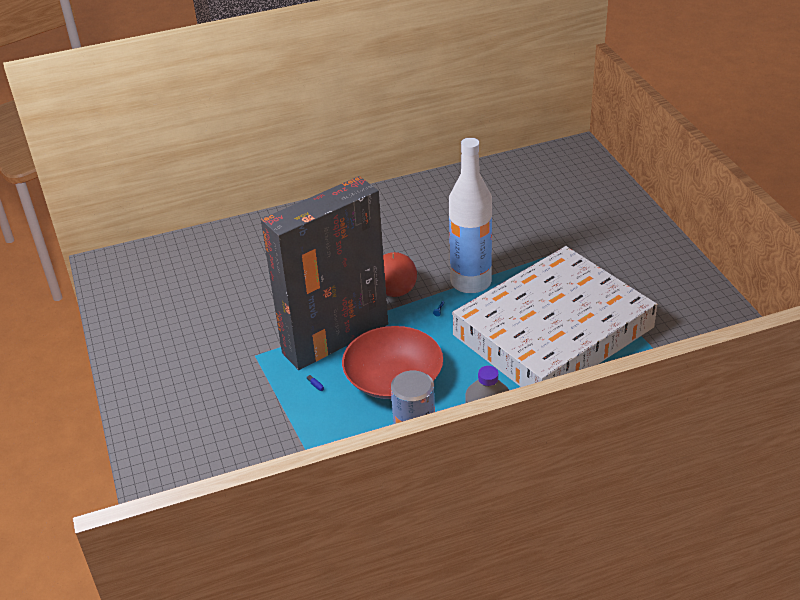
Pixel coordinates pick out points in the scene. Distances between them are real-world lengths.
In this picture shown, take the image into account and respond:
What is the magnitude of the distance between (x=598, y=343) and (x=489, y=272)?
27.8cm

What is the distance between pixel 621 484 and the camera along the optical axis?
136.2 centimetres

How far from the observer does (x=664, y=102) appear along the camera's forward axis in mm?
2110

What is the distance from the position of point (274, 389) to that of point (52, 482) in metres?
1.212

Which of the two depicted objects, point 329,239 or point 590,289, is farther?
point 590,289

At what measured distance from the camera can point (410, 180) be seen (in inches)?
91.33

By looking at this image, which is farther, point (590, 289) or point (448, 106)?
point (448, 106)

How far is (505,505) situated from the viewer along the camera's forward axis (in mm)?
1307

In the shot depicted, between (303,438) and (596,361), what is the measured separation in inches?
20.03

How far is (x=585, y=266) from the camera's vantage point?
1990 mm

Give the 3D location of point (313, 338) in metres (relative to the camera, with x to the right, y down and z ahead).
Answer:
(-0.147, 0.065, 1.879)

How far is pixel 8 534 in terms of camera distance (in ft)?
8.870

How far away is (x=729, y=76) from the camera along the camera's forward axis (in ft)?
13.796

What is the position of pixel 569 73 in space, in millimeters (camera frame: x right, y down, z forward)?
(355, -474, 2318)

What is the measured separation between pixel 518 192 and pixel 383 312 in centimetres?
48.3

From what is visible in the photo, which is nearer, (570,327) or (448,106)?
(570,327)

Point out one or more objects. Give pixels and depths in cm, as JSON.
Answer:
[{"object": "box", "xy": [326, 270], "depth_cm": 181.2}]

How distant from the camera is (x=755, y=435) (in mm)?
1396
